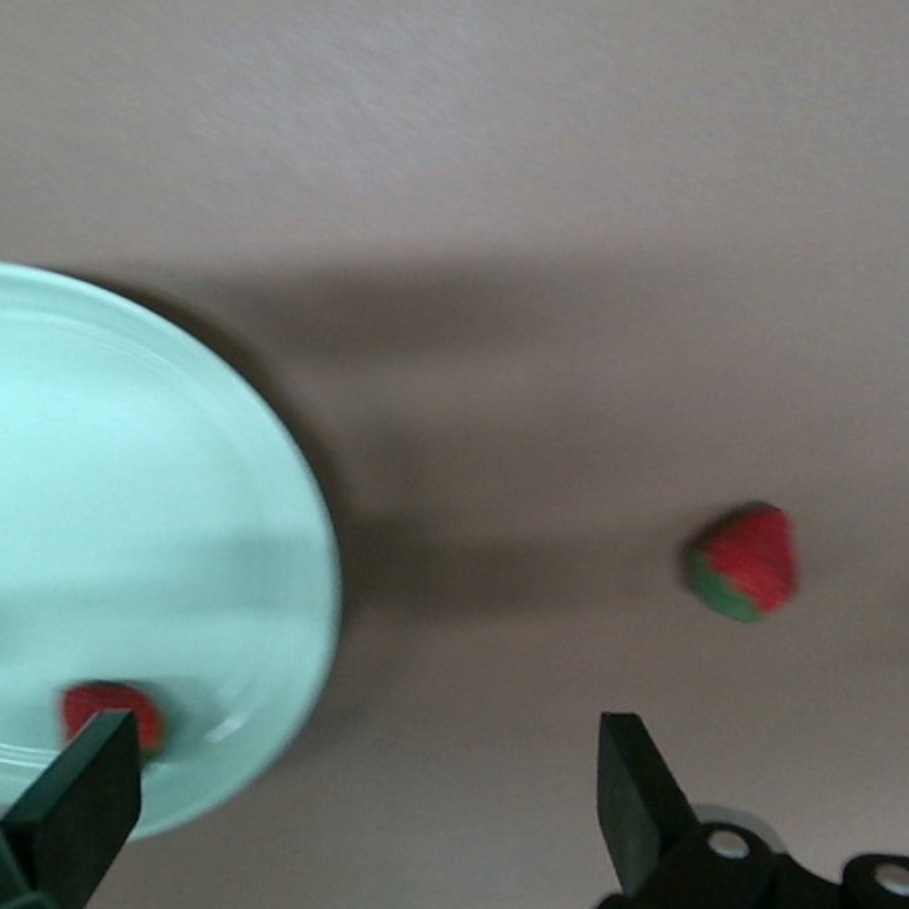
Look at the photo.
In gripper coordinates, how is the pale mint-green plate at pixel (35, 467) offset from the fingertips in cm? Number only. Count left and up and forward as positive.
[11.2, 4.5, 8.5]

